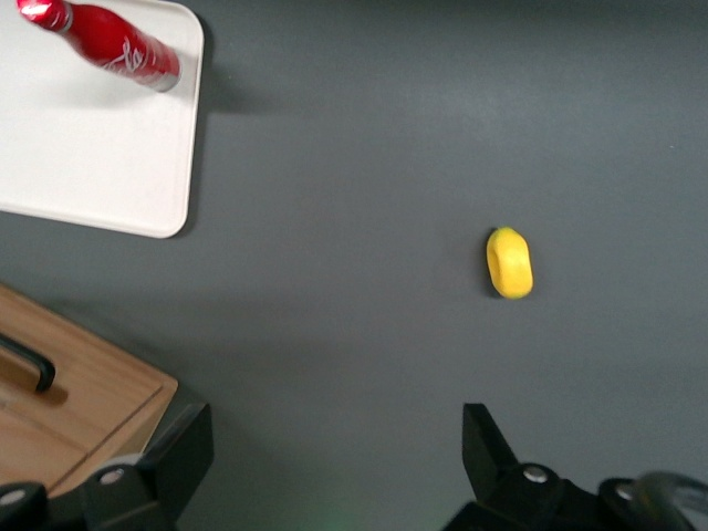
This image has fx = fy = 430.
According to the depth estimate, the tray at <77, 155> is 20 inches from the camera.
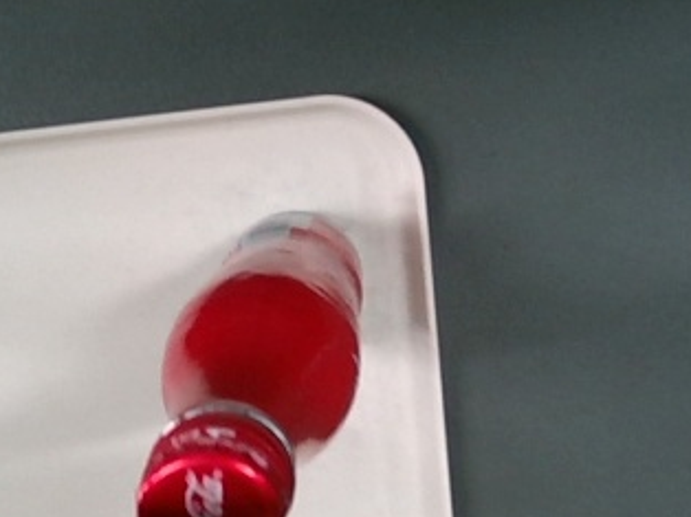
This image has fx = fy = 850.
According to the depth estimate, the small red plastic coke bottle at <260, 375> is 7 inches from the camera.
